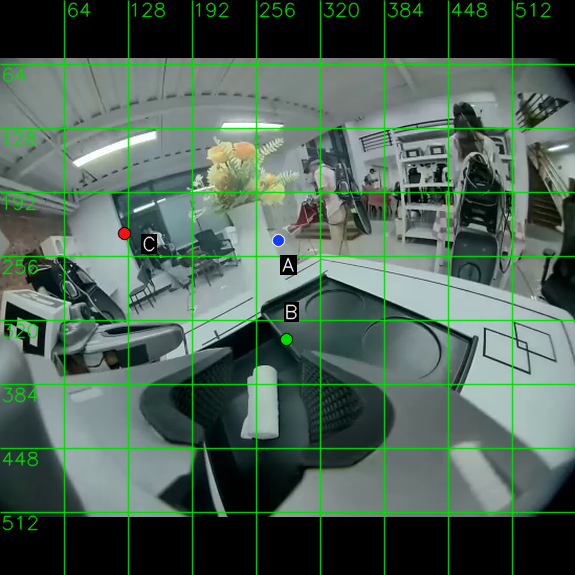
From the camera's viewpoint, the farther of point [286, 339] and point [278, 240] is point [278, 240].
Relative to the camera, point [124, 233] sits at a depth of 2.34 metres.
